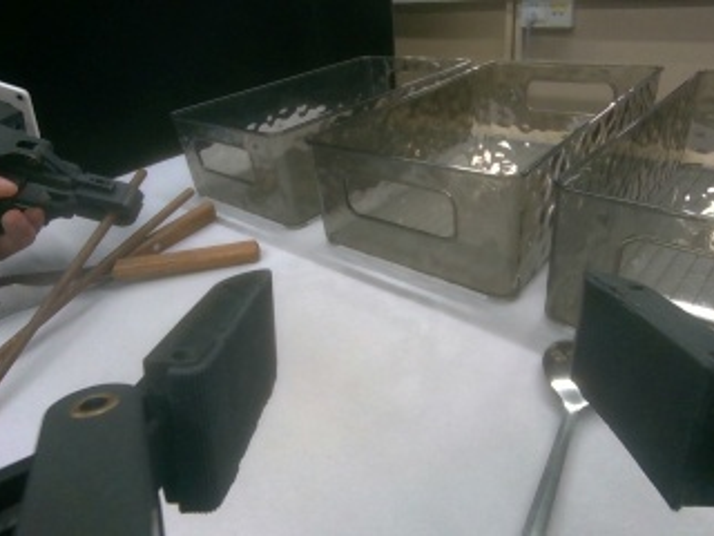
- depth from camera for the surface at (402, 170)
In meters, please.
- 0.271 meters.
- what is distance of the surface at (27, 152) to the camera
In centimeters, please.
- 31.5 centimeters.
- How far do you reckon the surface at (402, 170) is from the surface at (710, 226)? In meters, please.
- 0.149 meters.
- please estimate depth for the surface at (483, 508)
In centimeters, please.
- 17.5 centimeters.
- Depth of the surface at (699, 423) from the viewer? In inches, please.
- 2.6 inches.
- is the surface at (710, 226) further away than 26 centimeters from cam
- No.
